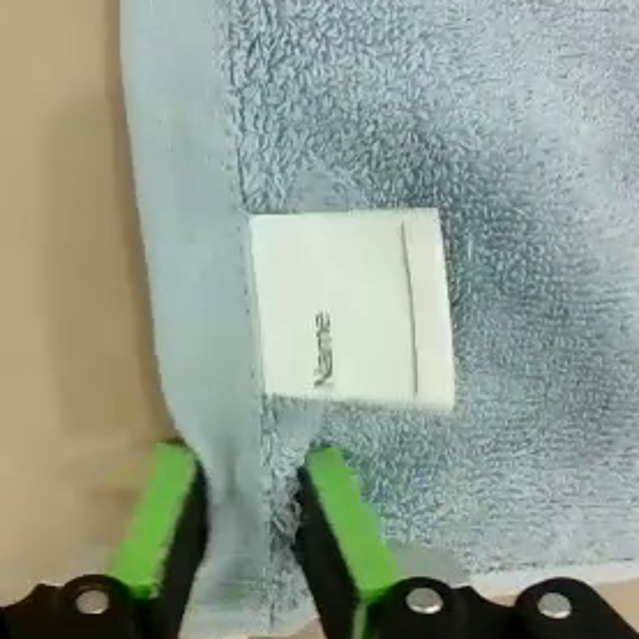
Find the distance between the white label and the camera. (in centimeters) Return JSON.
Answer: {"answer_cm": 13.8}
2 centimetres: is the white label wider than that? Return JSON.
Answer: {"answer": true}
